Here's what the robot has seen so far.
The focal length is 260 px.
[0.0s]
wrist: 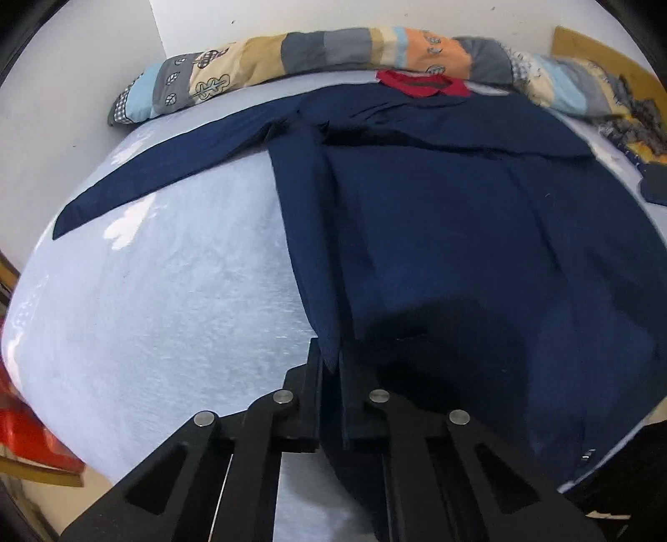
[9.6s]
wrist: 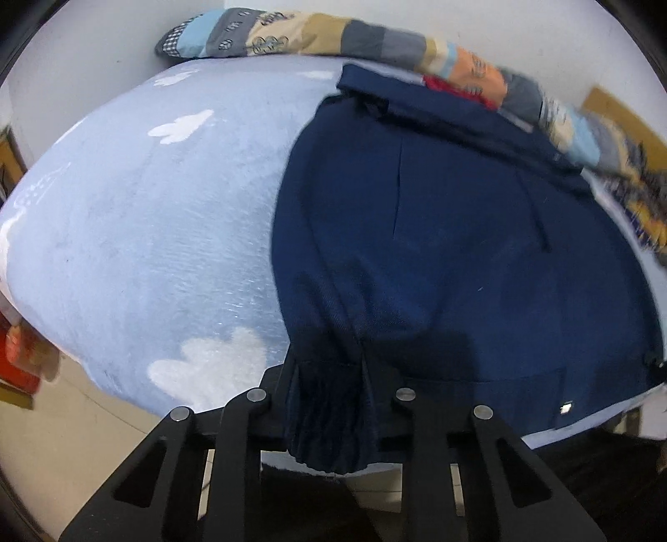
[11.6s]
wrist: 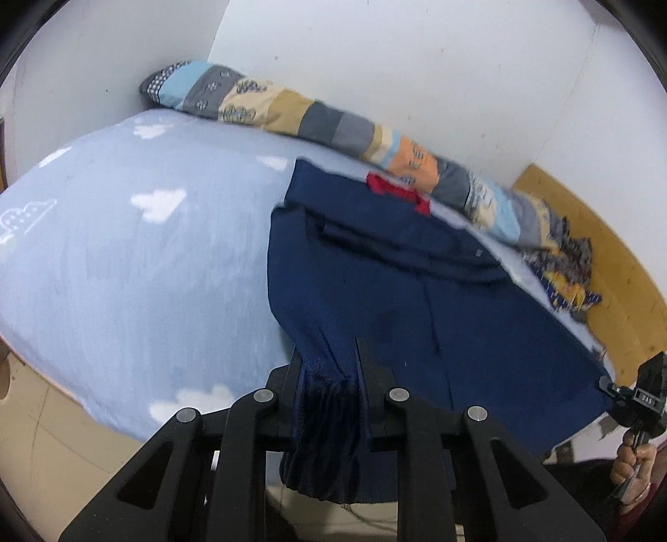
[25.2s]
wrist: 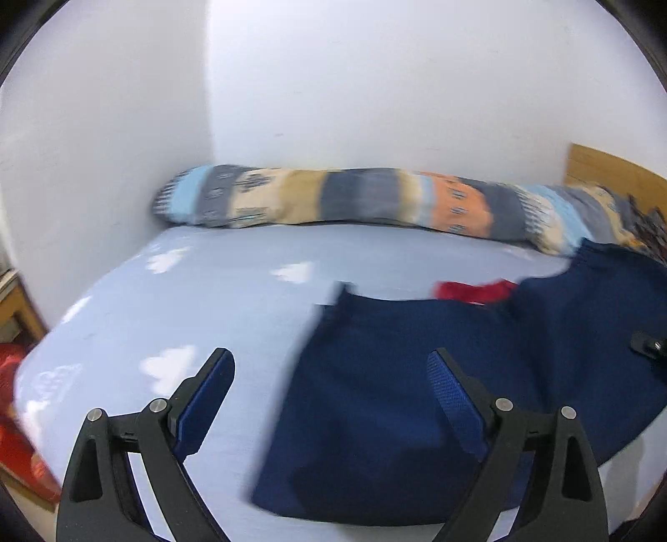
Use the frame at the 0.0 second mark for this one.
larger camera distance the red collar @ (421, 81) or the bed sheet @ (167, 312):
The red collar
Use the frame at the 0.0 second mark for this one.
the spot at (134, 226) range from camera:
23.1 cm
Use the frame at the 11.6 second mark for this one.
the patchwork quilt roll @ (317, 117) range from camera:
68.8 cm
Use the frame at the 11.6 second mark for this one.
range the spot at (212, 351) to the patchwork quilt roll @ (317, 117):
74.5 cm
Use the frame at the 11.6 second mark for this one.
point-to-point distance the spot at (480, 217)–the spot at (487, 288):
49.9 cm
